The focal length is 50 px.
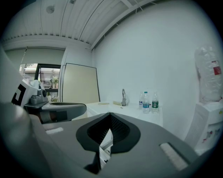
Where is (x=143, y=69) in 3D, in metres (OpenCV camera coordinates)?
(0.413, -0.253, 0.614)

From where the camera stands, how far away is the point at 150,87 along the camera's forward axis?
0.555 metres

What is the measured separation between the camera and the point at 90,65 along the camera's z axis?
1738 mm

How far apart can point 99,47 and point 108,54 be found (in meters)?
0.697

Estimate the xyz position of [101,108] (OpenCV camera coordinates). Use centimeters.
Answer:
(-14.7, 28.5, 75.1)

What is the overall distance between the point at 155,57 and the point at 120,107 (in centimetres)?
82.4

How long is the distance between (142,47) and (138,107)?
2.748 feet

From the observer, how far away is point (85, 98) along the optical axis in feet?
3.975

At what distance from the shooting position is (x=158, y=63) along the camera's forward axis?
465mm

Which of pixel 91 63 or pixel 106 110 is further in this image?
pixel 91 63

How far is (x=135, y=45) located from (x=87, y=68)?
1.322 m

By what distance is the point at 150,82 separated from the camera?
559 mm

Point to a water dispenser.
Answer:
(210, 111)

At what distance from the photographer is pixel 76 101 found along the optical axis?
1.061 metres

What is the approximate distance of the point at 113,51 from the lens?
39.76 inches

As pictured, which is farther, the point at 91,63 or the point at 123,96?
the point at 91,63

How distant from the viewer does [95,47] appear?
1.746 metres

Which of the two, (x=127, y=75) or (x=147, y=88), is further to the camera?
(x=127, y=75)
